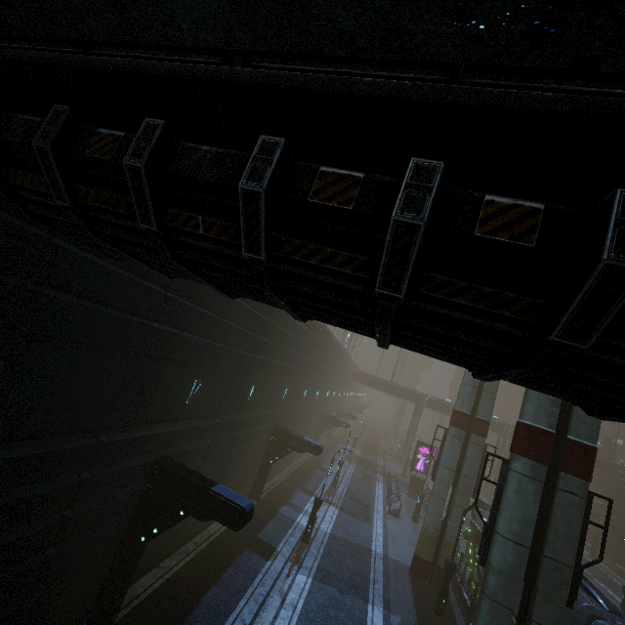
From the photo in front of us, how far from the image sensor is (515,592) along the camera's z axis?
9.52 metres

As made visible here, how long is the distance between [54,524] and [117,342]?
14.9ft

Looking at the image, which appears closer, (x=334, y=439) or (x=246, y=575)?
(x=246, y=575)

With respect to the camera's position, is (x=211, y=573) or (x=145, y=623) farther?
(x=211, y=573)

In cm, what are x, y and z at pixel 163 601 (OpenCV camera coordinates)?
(-529, 1026, 1111)

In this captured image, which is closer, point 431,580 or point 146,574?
point 146,574

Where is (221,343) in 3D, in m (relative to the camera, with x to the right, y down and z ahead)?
(-3.63, 1.22, 12.41)

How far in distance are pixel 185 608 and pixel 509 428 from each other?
5270 cm

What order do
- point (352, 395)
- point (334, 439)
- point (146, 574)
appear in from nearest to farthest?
point (146, 574)
point (334, 439)
point (352, 395)

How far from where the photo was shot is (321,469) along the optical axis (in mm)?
33062

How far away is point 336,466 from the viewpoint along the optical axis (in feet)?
119

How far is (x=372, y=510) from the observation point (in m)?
26.9

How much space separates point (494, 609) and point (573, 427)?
6.13 m

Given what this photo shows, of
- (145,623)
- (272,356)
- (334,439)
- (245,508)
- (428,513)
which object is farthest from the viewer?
(334,439)

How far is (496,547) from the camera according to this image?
993cm

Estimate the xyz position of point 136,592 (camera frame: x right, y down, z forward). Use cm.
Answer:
(-624, 990, 1106)

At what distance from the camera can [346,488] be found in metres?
29.8

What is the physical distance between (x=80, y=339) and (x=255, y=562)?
46.3 feet

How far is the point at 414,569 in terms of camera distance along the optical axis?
61.4 ft

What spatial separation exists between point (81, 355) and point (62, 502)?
364cm

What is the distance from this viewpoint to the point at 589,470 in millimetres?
9812

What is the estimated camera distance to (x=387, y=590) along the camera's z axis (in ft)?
54.1

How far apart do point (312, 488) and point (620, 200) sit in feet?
96.3
